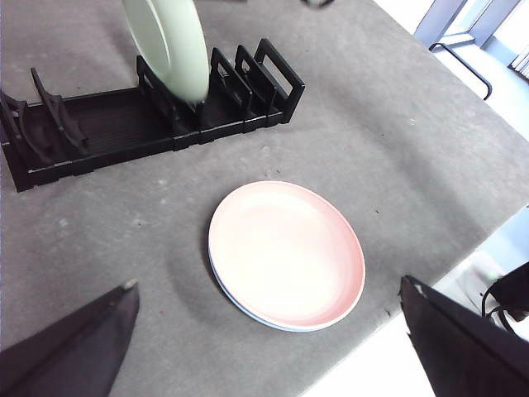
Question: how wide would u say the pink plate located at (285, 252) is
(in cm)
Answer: About 20.3 cm.

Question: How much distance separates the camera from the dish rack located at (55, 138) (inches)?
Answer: About 18.2 in.

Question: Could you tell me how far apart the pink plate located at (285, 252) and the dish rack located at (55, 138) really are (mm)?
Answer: About 318 mm.

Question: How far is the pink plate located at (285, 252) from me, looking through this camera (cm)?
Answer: About 48.6 cm.

